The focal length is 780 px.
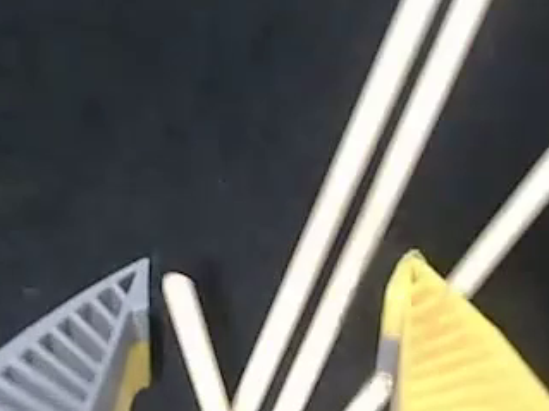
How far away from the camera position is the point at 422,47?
19.1 cm

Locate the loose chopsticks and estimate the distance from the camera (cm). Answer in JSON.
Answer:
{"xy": [394, 159], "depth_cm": 19.1}

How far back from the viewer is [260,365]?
188mm

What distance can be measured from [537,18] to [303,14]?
0.184 feet

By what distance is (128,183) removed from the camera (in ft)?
0.61

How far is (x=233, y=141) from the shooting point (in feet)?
0.62

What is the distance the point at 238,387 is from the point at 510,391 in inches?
3.71

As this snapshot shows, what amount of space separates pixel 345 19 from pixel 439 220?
0.05 metres

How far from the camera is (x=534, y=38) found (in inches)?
7.63

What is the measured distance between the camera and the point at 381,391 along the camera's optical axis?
19.0cm

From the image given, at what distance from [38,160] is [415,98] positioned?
9.2cm

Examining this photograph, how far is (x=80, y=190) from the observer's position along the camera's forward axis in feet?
0.61

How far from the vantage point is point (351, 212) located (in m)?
0.19

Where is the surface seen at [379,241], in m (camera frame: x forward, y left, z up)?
(0.190, -0.025, -0.009)

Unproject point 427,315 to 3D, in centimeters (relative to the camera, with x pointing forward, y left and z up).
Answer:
(12.5, -2.4, -1.7)
